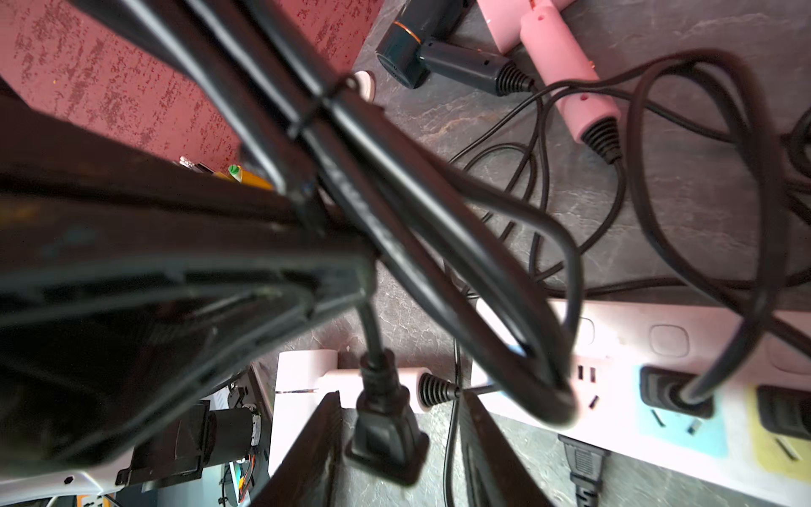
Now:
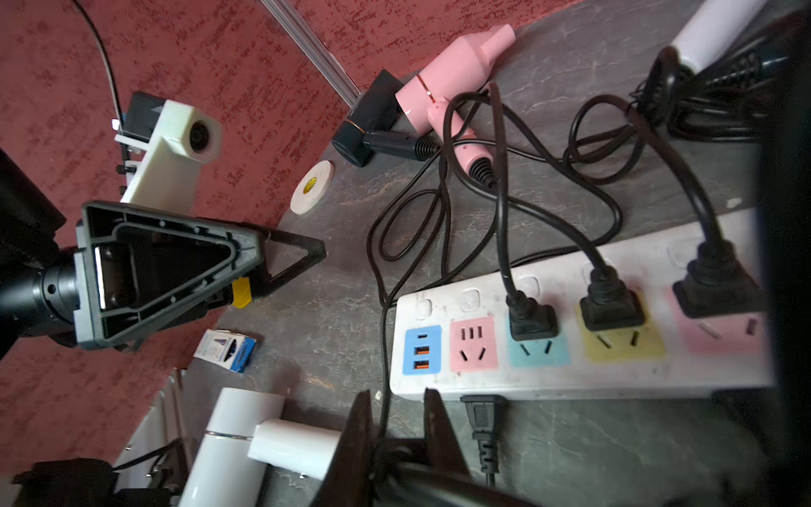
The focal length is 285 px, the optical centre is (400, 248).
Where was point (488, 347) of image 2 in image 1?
[603, 396]
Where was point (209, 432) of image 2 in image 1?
[279, 392]
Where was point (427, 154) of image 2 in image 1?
[512, 88]
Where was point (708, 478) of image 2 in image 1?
out of view
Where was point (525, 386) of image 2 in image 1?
[653, 460]
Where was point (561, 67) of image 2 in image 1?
out of view
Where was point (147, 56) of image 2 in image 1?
out of view
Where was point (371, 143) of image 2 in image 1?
[428, 60]
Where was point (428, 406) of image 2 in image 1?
on the gripper
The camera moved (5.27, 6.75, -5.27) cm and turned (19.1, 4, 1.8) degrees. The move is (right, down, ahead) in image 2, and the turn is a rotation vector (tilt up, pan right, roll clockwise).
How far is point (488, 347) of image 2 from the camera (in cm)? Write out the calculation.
Same point in image 1: (603, 396)
Lens distortion: small, but non-square pixels can throw off triangulation
Estimated depth ~ 19.2 cm
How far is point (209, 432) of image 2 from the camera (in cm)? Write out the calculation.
Same point in image 1: (279, 392)
Lens distortion: small, but non-square pixels can throw off triangulation
Estimated depth ~ 28.7 cm
